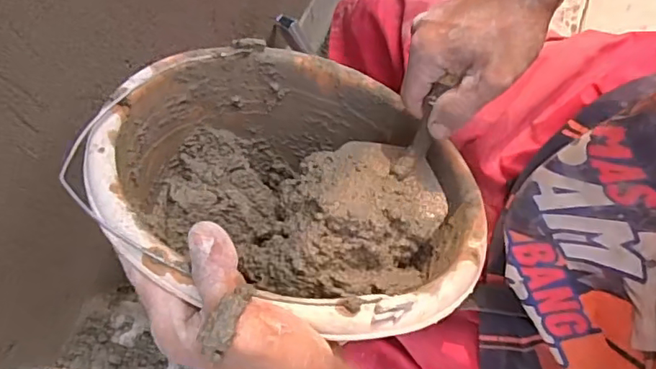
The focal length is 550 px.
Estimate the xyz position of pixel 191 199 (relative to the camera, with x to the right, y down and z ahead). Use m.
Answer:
(-0.108, 0.012, 0.430)

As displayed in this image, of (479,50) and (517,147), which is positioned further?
(517,147)

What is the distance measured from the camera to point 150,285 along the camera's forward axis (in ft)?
0.898

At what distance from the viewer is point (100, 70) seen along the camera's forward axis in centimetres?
42.6

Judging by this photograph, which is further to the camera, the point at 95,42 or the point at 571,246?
the point at 95,42

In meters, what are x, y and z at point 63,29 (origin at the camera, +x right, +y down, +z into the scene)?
(-0.179, -0.105, 0.363)

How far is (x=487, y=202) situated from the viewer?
1.531 feet

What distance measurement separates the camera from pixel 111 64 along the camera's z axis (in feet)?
1.429

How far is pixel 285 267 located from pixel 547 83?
31.5 centimetres

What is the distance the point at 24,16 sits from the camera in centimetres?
32.2

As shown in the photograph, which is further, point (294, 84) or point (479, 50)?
point (294, 84)

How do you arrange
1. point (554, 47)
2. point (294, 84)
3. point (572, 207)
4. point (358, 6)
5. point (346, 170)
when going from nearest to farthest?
1. point (572, 207)
2. point (346, 170)
3. point (294, 84)
4. point (554, 47)
5. point (358, 6)

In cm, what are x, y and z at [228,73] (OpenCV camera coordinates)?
(-7.6, -8.5, 41.3)

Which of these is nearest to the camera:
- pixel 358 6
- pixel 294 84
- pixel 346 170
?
pixel 346 170

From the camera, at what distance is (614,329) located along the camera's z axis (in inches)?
12.84

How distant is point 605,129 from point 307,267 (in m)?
0.178

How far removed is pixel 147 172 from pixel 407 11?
354mm

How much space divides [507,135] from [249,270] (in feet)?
0.891

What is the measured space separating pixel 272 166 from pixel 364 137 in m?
0.086

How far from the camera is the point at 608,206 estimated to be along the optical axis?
0.306 m

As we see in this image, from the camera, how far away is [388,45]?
2.008ft

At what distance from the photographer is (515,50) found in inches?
13.03

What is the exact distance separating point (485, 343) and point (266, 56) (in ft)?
0.885
